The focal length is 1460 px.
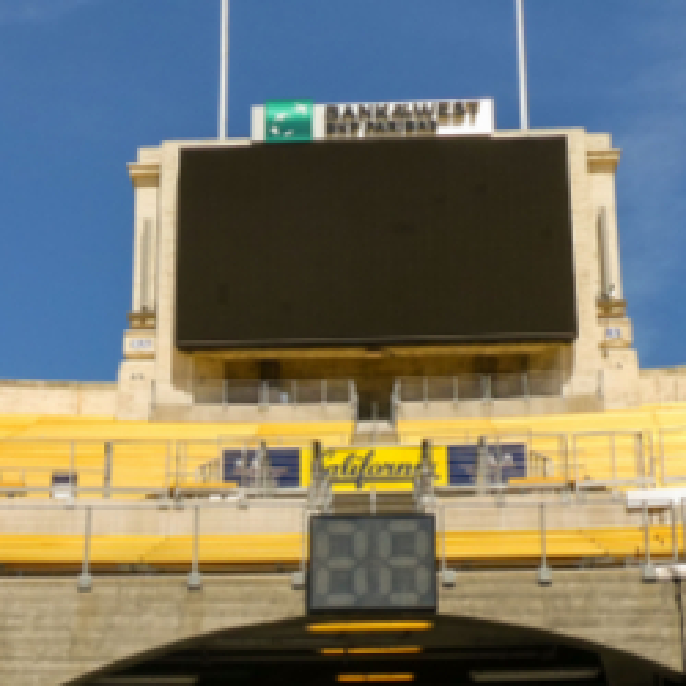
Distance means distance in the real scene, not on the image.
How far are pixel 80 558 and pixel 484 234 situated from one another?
1019 inches

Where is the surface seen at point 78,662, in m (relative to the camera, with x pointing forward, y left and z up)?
(17.67, 3.27, -3.94)

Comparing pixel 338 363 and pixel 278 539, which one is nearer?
pixel 278 539

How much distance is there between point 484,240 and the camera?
4275 cm

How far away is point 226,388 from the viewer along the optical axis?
43.4 metres

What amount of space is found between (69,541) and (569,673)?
712cm

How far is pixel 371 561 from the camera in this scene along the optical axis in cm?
1777

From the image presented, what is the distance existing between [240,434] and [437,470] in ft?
35.9

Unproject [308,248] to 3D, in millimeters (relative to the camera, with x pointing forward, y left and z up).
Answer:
(43009, 1002, 2725)

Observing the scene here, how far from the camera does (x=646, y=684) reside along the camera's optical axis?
67.6ft

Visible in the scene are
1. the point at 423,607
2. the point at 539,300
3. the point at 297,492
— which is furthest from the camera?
the point at 539,300

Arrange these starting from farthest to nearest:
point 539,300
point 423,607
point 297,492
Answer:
point 539,300 → point 297,492 → point 423,607

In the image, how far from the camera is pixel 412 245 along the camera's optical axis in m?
42.8

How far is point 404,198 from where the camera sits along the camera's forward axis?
43.5m

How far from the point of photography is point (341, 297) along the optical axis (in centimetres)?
4220

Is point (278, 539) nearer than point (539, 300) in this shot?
Yes

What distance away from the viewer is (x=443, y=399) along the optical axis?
42.7 m

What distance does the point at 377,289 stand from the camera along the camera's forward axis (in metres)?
42.2

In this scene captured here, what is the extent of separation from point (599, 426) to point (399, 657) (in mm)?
16757

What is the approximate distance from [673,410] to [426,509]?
21.4m

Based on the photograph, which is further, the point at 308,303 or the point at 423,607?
the point at 308,303

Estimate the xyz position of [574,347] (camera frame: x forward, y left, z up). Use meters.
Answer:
(42.88, -6.79, -0.14)

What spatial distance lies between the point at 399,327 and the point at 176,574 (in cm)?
2398
